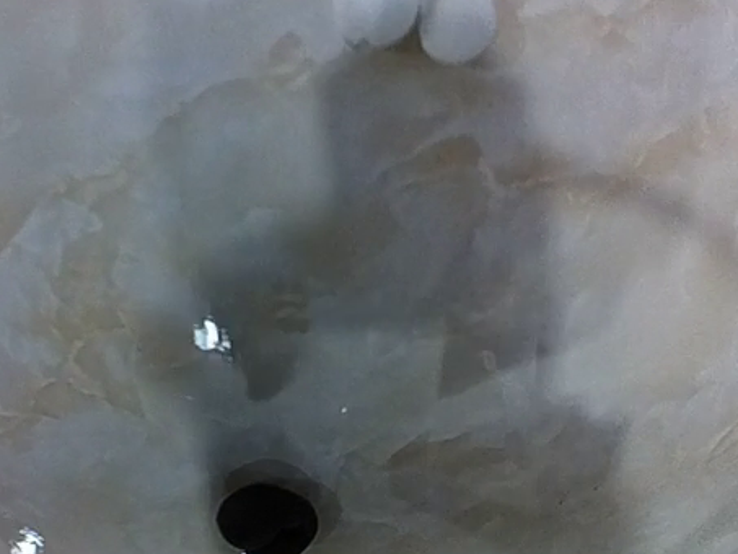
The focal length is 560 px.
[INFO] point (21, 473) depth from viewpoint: 121 millimetres.
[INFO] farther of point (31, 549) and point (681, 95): Point (31, 549).
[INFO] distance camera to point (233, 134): 97 millimetres.
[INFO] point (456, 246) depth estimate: 110 millimetres.
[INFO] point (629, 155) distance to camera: 106 millimetres.
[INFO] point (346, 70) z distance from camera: 95 millimetres.
